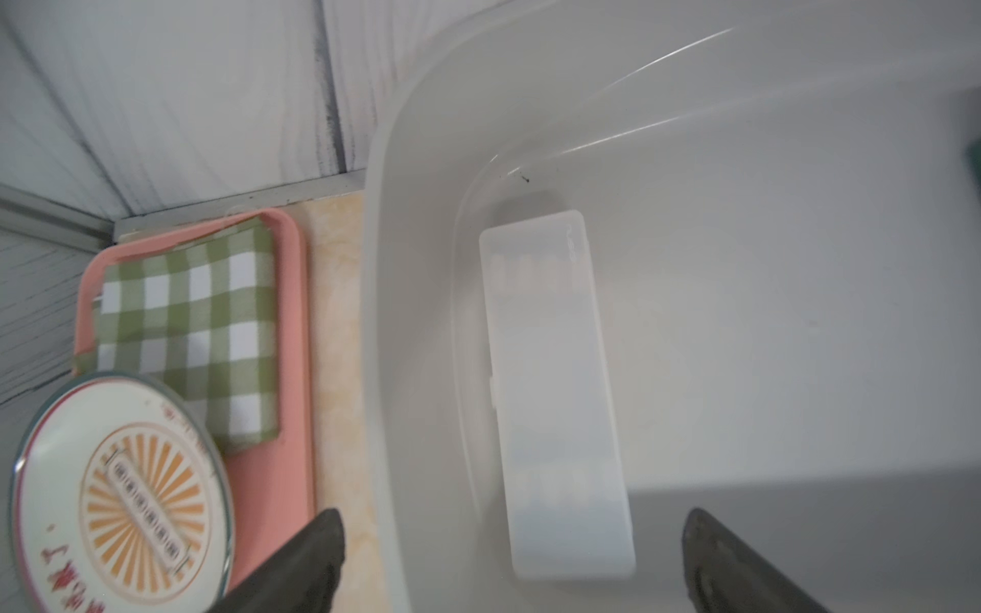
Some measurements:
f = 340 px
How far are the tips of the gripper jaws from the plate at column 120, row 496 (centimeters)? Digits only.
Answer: 33
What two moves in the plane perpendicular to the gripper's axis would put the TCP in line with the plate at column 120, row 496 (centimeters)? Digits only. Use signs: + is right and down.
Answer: [-28, 13]
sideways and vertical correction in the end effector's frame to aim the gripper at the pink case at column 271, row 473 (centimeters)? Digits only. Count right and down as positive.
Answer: [-17, 12]
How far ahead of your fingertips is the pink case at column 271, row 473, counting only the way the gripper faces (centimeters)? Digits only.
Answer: 11
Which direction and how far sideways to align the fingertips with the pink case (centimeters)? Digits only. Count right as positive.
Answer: -17
